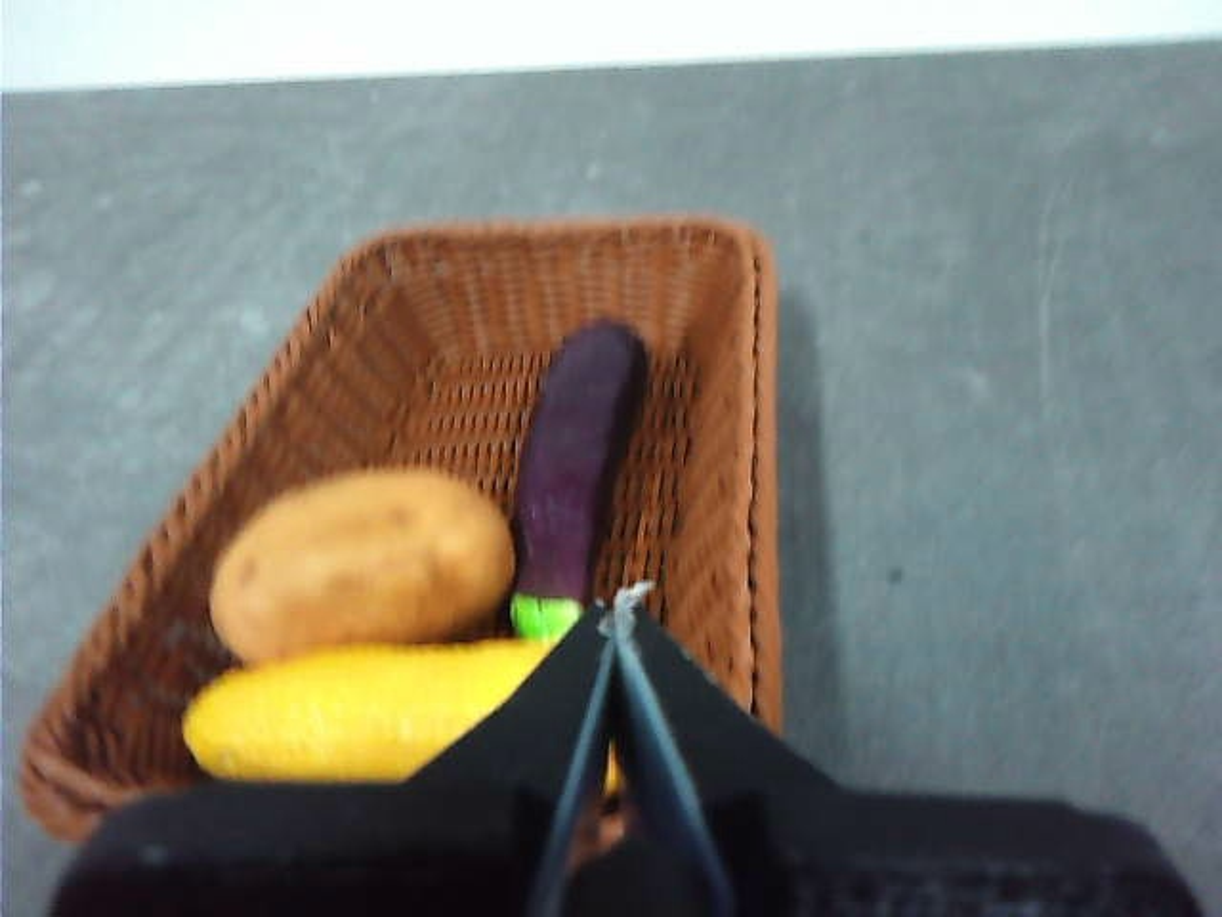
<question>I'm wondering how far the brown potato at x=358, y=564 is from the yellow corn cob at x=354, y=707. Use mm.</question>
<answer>around 41 mm</answer>
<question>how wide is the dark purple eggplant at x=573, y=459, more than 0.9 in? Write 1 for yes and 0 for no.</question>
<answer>1</answer>
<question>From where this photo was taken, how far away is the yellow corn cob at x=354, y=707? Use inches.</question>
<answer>around 9.3 in</answer>
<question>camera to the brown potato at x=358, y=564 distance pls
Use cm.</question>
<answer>around 25.4 cm</answer>
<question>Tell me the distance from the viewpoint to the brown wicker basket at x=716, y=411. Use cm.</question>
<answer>around 32.7 cm</answer>
